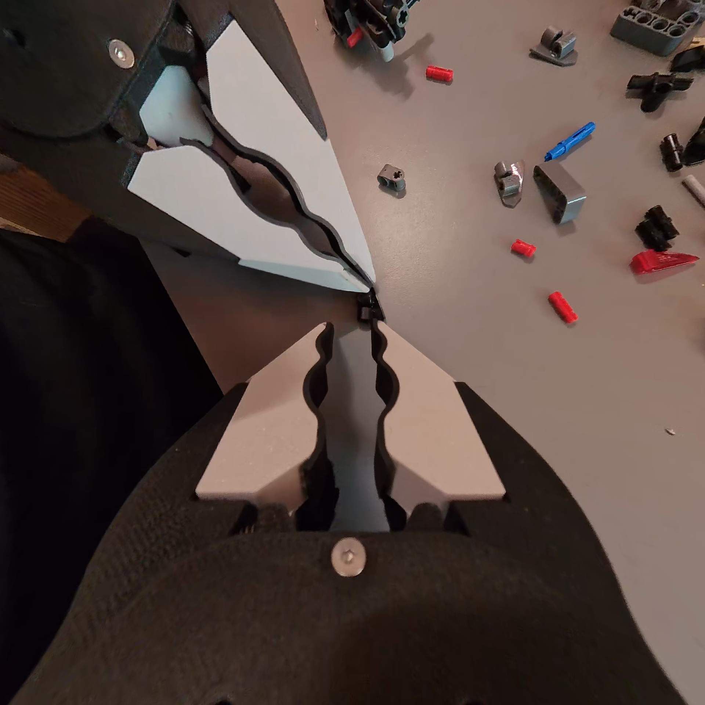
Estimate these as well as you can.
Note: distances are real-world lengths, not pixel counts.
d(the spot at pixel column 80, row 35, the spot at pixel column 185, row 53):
26 mm
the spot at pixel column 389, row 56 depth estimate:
172 mm
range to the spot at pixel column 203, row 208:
108 mm
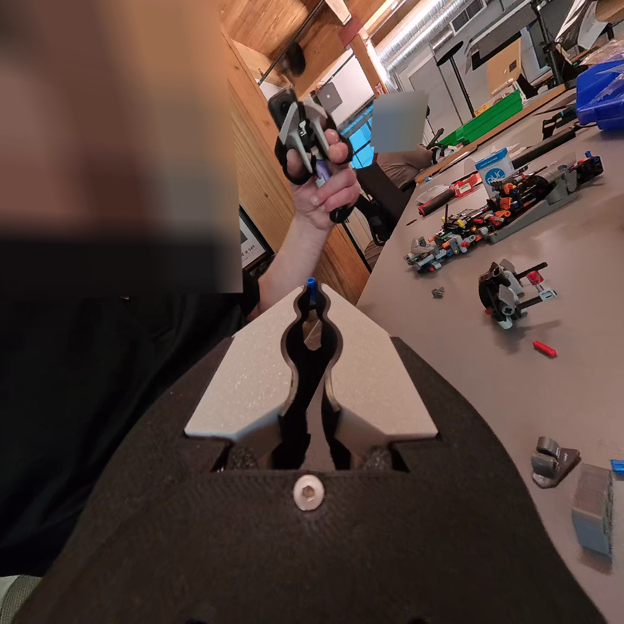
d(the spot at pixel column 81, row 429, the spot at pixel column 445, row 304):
362 mm
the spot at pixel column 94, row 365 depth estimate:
227 mm
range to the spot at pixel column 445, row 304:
299 mm
